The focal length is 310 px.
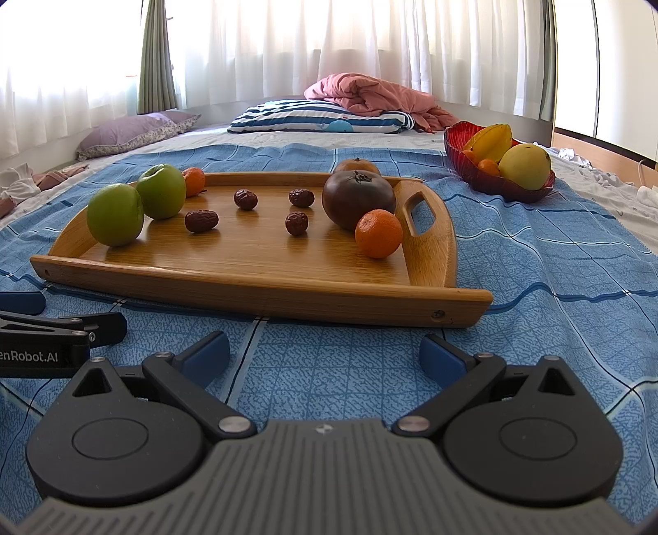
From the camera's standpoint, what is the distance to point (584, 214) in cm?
33.6

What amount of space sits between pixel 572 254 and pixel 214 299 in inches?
13.31

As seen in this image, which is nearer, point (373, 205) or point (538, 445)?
point (538, 445)

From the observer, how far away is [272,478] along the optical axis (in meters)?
0.039

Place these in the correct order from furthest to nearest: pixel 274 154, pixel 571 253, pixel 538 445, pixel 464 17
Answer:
1. pixel 464 17
2. pixel 274 154
3. pixel 571 253
4. pixel 538 445

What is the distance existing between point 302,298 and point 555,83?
1.905 m

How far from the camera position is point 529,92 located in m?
1.270

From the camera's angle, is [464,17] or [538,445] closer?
[538,445]

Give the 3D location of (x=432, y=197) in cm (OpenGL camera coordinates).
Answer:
(9.5, 5.8, -26.0)

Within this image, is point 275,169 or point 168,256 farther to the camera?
point 275,169

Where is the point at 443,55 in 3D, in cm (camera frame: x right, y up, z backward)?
(62.9, 110.6, -127.8)

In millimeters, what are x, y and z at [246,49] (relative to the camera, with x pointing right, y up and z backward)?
(-440, 1185, -1365)

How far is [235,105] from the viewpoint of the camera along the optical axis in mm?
1537

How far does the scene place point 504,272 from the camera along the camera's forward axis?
21.2cm

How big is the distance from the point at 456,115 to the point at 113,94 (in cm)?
184.4

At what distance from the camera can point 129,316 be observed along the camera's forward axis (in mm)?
170

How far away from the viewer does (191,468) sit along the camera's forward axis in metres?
0.040

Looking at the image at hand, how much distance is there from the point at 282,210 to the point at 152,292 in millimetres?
165

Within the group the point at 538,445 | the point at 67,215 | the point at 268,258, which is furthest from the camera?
the point at 67,215

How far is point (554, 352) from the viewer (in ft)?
0.425

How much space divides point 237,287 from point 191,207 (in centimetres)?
20.4

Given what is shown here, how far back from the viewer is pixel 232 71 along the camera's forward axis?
144.0cm

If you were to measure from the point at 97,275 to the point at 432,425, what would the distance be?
0.747ft
